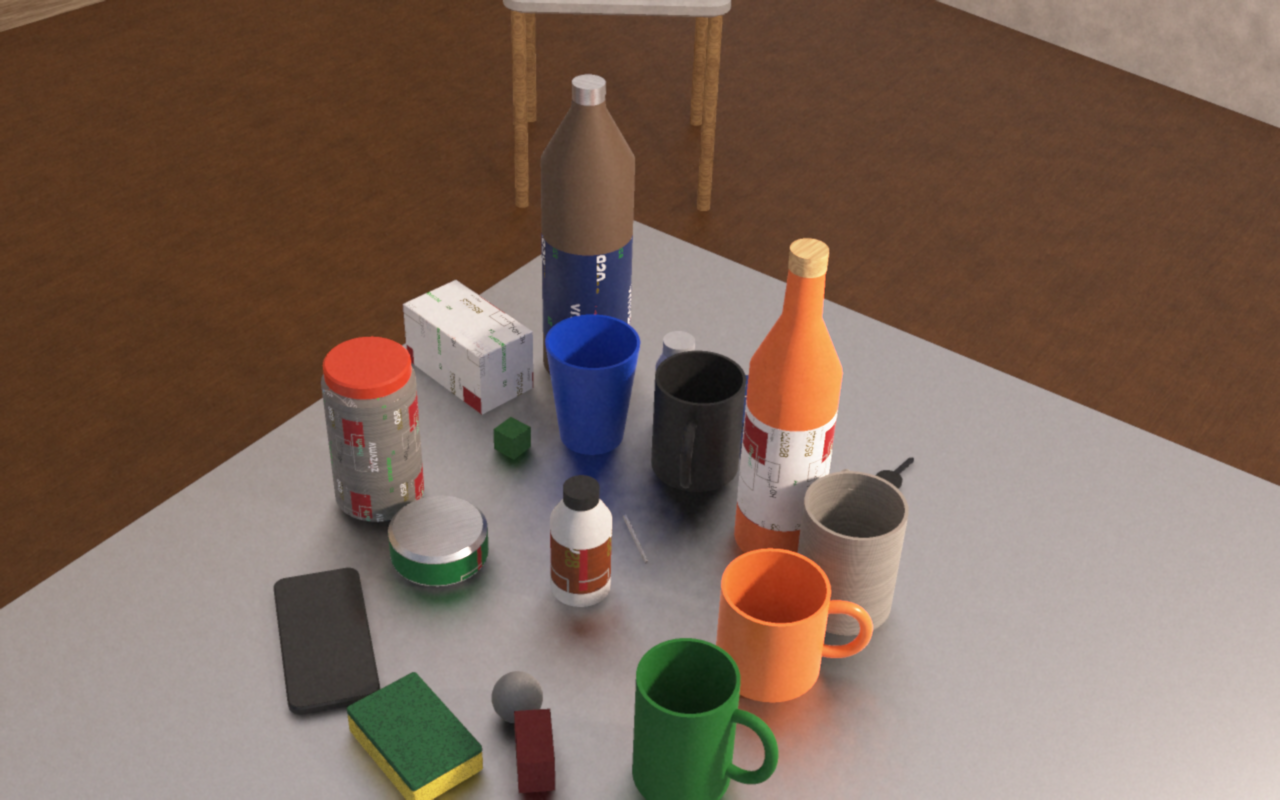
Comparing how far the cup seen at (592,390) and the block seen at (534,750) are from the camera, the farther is the cup.
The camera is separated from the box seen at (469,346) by 1.5 m.
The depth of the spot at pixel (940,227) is 3.2 m.
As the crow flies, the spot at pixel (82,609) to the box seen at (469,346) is 0.4 m.
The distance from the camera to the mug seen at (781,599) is 1.2 m.
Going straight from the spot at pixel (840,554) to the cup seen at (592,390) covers 0.3 m.
